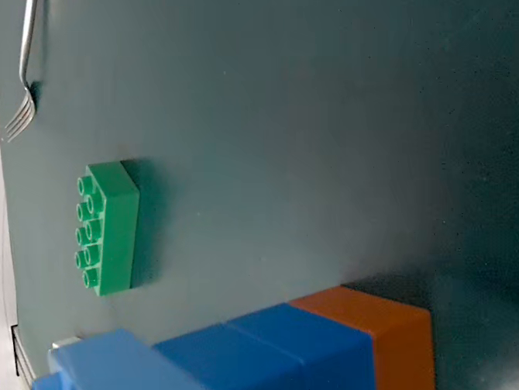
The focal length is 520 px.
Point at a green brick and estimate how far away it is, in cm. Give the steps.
Position in the image: (106, 190)
Edges: (105, 295), (109, 163)
Size in pixels = sqrt((109 - 105)^2 + (295 - 163)^2) = 132 px
Real size: about 6.9 cm
Distance from the camera = focal length * real size / size in pixels = 520 * 6.9 / 132 = 27.2 cm
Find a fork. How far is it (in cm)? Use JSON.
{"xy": [23, 119], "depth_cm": 50.7}
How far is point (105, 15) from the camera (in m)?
0.29
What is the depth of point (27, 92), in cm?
47.1
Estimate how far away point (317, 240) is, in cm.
15.5
